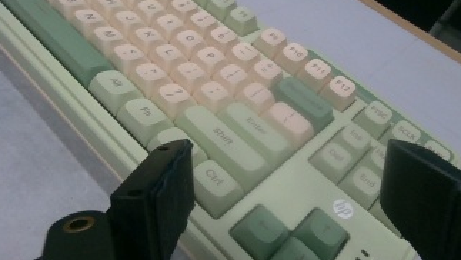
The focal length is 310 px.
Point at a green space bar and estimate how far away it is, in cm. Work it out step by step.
Location: (77, 55)
Edge pixels: (36, 35), (57, 14)
Size in the image = sqrt((57 - 36)^2 + (35 - 14)^2) = 30 px
Physical size ≈ 1.6 cm
Distance from the camera = focal length * physical size / size in the image = 310 * 1.6 / 30 = 16.5 cm
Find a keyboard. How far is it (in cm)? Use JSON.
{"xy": [157, 63], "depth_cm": 17.2}
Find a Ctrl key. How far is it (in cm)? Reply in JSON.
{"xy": [219, 190], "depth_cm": 12.9}
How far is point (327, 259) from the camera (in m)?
0.128
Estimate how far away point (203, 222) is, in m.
0.126
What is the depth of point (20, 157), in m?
0.143
